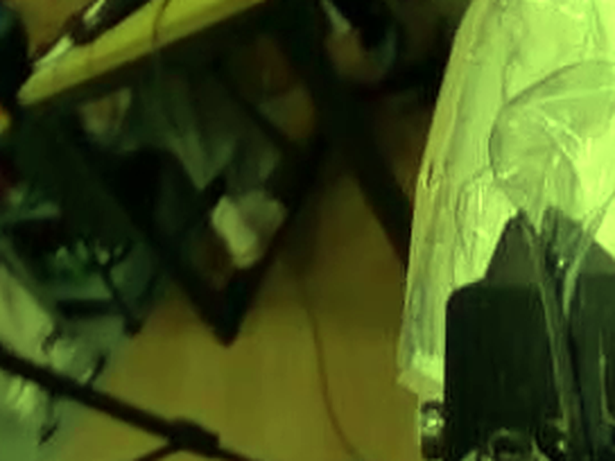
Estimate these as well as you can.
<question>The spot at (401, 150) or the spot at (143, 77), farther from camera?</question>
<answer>the spot at (401, 150)</answer>
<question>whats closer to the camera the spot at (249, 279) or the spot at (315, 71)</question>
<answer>the spot at (315, 71)</answer>
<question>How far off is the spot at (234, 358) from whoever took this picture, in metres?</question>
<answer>~2.17 m</answer>
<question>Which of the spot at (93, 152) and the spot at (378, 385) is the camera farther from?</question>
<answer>the spot at (93, 152)</answer>
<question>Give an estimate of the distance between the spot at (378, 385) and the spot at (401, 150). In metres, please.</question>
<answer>~0.64 m</answer>
